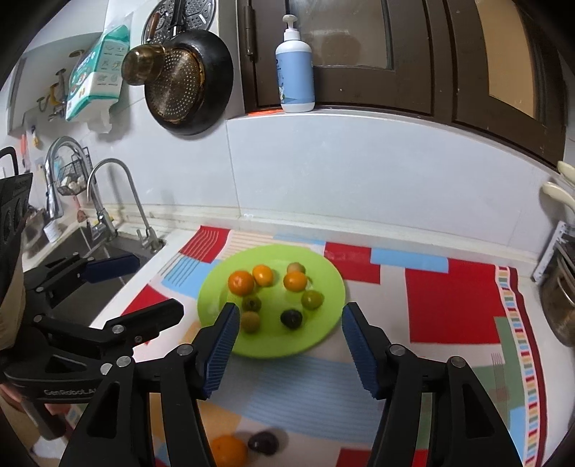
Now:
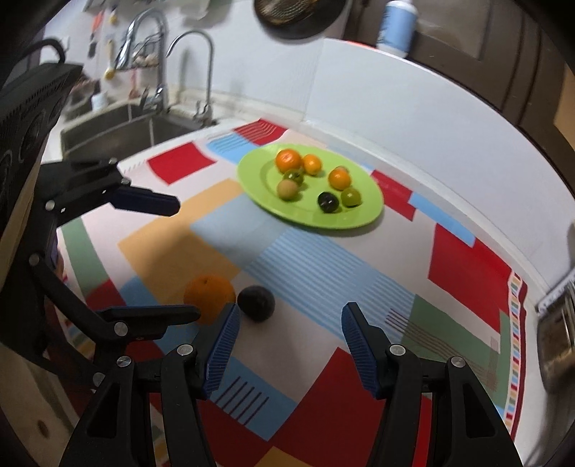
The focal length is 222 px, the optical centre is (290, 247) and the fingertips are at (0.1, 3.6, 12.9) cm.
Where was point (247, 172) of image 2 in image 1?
[207, 305]
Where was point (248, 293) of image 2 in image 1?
[255, 441]
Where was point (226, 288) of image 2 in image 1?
[235, 443]
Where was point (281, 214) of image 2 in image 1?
[252, 354]
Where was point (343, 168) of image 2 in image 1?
[294, 265]
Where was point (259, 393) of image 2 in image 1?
out of view
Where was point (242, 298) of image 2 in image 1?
[251, 445]
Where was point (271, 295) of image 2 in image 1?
[273, 437]
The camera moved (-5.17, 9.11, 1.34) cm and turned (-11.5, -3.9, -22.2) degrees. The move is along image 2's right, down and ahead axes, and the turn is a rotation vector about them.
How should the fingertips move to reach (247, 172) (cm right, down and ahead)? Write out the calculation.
Match in image 1: (207, 305)
Lens distortion: too large to triangulate
Depth: about 29.2 cm
Right of the camera: about -6.0 cm
Down from the camera: about -10.3 cm
From the fingertips = (right, down, depth) - fingertips = (-6.0, -10.3, 29.2) - (0.1, 3.6, 12.9) = (-6.1, -13.9, 16.3) cm
Between the fingers? no
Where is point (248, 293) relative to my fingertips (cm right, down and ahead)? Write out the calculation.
Match in image 1: (255, 441)
Lens distortion: too large to triangulate
Depth: about 16.6 cm
Right of the camera: about -3.3 cm
Down from the camera: about 3.6 cm
From the fingertips = (right, down, depth) - fingertips = (-3.3, 3.6, 16.6) - (0.1, 3.6, 12.9) = (-3.4, 0.0, 3.7) cm
Between the fingers? no
